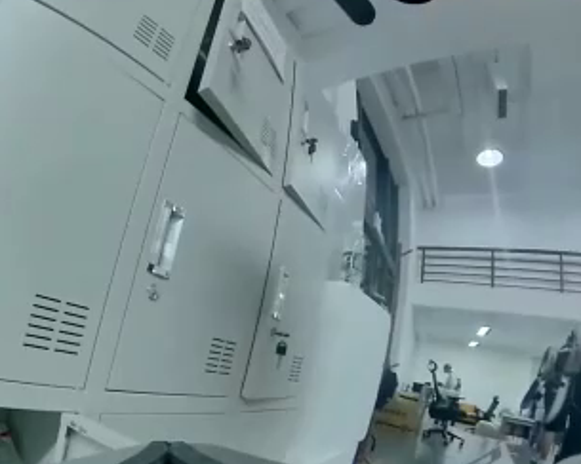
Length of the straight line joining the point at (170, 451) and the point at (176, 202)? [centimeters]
About 36.6 cm apart.
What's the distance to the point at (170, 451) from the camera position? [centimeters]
Estimated at 7.6 cm.
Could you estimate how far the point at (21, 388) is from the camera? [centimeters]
17.2 cm.
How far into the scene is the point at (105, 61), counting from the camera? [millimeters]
The camera is 318 mm from the point at (105, 61).
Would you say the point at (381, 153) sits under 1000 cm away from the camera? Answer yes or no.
Yes
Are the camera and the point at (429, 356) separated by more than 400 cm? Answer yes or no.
Yes
